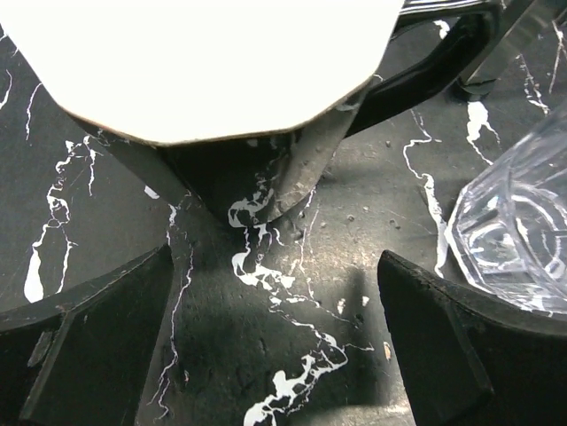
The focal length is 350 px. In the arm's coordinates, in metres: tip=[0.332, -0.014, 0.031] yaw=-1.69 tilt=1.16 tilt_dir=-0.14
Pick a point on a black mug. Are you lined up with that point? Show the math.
Black mug: pixel (257, 177)
Spot straight below the gripper: (271, 265)
Offset right in the image ≈ -0.006 m
Offset up in the image ≈ 0.010 m
Image right, in the arm's axes = (cos(yaw), sin(yaw)) = (cos(-1.69), sin(-1.69)) = (-0.119, -0.993)
Image up, in the arm's axes = (-sin(yaw), cos(yaw)) = (0.993, -0.119)
Move = offset right × image right + offset up × image up = -0.006 × (-0.119, -0.993) + 0.010 × (0.993, -0.119) = (0.011, 0.005) m
New position = tip + move = (0.332, -0.014) + (0.011, 0.005) = (0.343, -0.009) m
Distance to move = √(0.011² + 0.005²) = 0.012 m
Lined up (within 0.02 m)? 0.012 < 0.02, so yes
